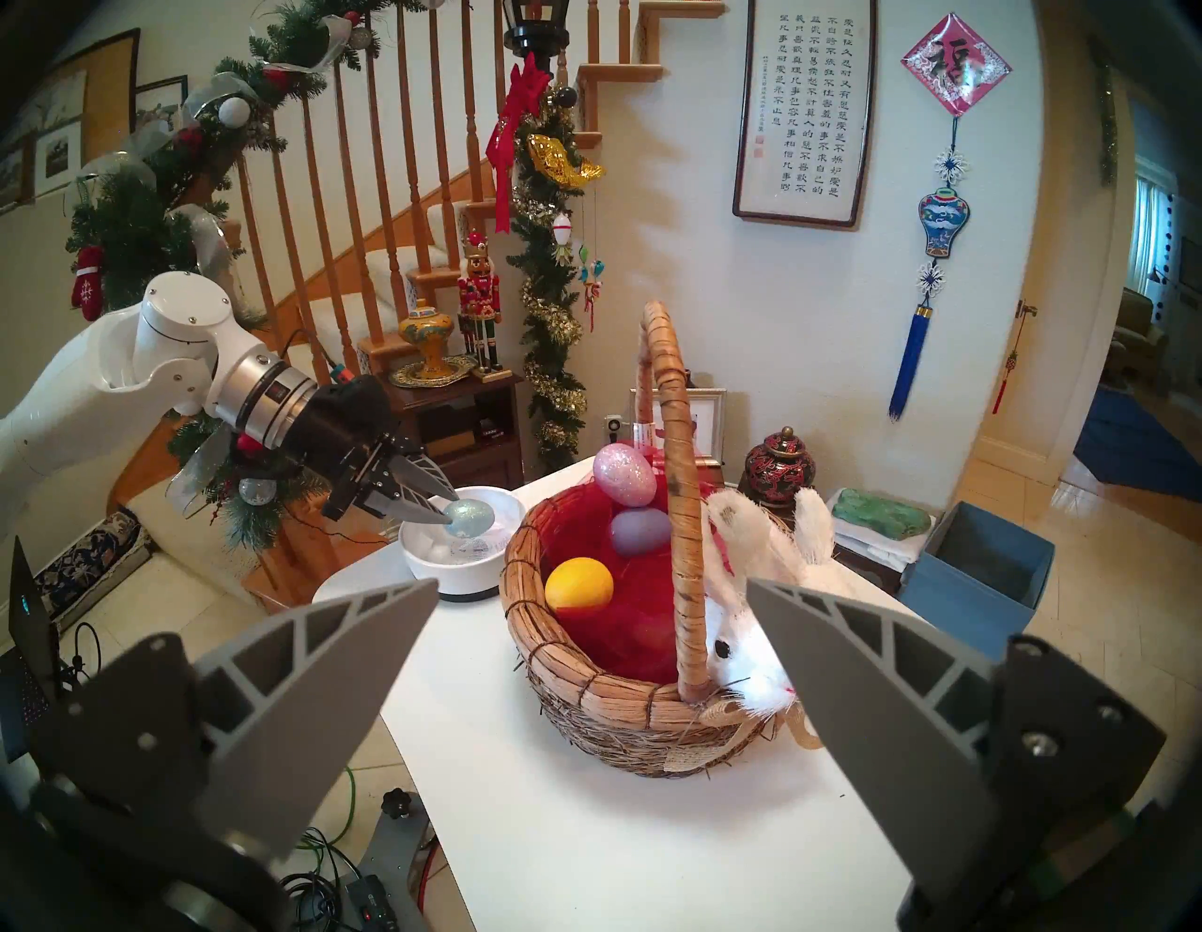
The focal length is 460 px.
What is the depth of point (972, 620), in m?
1.05
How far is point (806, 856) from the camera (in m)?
0.24
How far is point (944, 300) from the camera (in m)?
1.11
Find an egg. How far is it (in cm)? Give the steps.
Pixel: (468, 516)
Opposite edges: (449, 520), (495, 516)
Apparent size = √((495 − 449)² + (520 − 516)²) = 46 px
Physical size ≈ 4.7 cm
Distance from the camera = focal length × physical size / apparent size = 460 × 4.7 / 46 = 47.0 cm
